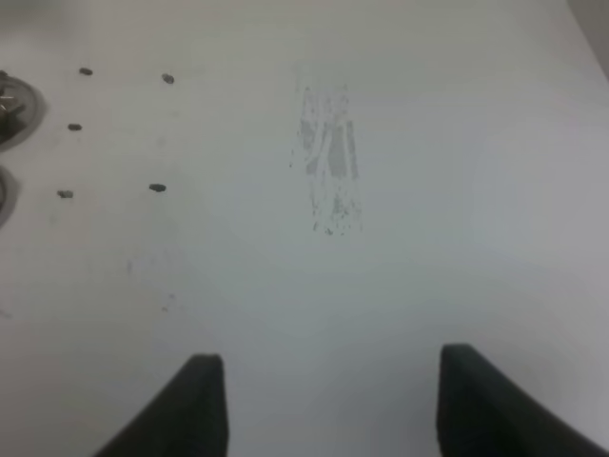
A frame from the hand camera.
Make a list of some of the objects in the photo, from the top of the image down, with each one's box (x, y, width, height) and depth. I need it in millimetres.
- round metal container: [0, 71, 44, 81]; 488 mm
- small black bean: [149, 184, 18, 8]; 460 mm
- small black bean: [57, 190, 16, 9]; 455 mm

